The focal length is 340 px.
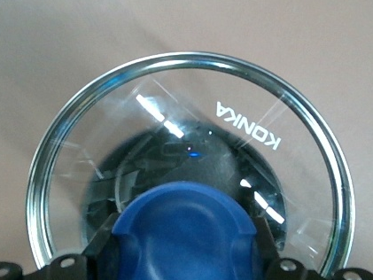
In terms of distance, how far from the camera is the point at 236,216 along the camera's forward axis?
156mm

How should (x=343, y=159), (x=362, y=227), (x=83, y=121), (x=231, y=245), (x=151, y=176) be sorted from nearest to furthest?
(x=231, y=245) → (x=343, y=159) → (x=151, y=176) → (x=83, y=121) → (x=362, y=227)

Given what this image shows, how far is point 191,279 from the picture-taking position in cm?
15.5

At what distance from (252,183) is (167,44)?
17.7cm

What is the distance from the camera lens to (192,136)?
9.62 inches

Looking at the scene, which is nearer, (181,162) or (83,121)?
(181,162)

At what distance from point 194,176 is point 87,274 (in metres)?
0.135

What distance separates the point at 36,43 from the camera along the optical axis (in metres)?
0.345

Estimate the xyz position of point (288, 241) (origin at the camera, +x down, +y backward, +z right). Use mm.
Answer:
(79, -269, 80)

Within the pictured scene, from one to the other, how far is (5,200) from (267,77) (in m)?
0.301

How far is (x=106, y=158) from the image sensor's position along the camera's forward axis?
254 mm

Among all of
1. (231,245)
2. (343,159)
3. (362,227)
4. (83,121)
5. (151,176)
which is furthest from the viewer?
(362,227)

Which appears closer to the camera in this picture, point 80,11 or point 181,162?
point 181,162

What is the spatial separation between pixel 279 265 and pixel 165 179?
0.135 metres

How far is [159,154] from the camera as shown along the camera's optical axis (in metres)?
0.243

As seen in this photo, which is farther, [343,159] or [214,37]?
[214,37]

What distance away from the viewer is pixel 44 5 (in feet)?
1.112

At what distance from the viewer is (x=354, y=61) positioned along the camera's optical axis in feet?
1.126

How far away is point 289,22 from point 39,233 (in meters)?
0.290

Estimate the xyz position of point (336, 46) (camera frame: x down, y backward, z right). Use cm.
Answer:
(-9.7, -34.1, 15.7)

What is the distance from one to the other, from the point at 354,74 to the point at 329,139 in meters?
0.177

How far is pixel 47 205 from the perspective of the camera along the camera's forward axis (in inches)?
7.70

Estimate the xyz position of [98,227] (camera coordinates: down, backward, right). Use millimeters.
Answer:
(58, -236, -58)
